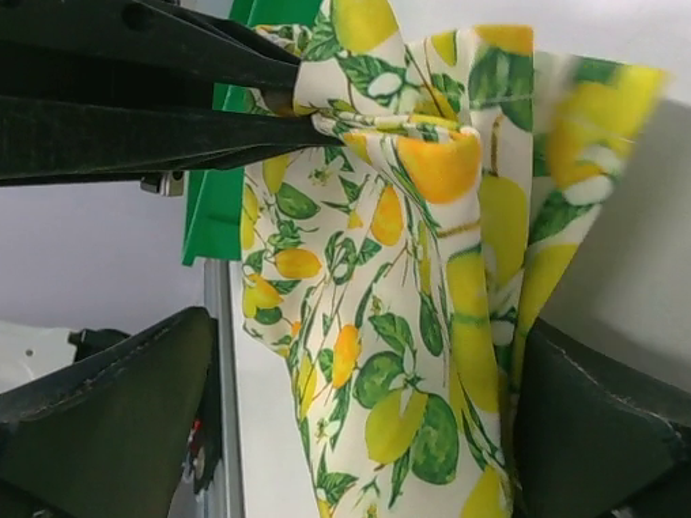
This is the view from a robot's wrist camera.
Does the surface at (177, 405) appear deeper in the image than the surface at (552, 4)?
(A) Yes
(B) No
B
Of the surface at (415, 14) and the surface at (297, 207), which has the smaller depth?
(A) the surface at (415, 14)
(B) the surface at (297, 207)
B
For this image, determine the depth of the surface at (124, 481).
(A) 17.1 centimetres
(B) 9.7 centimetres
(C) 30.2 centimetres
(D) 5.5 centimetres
B
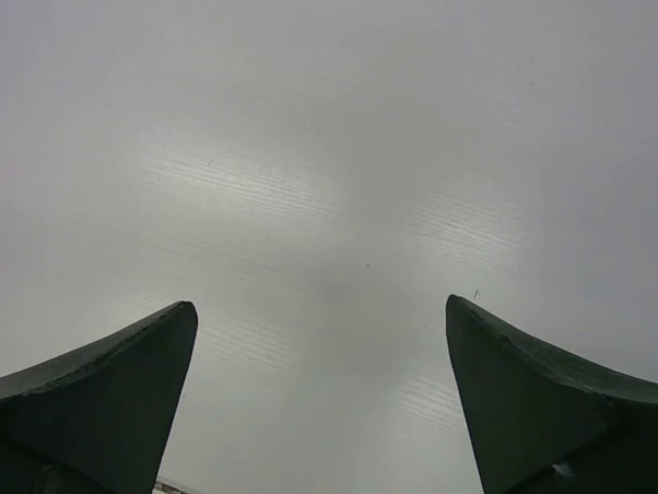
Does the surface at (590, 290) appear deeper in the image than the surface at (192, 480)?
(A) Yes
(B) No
B
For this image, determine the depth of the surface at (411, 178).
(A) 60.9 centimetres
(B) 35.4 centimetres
B
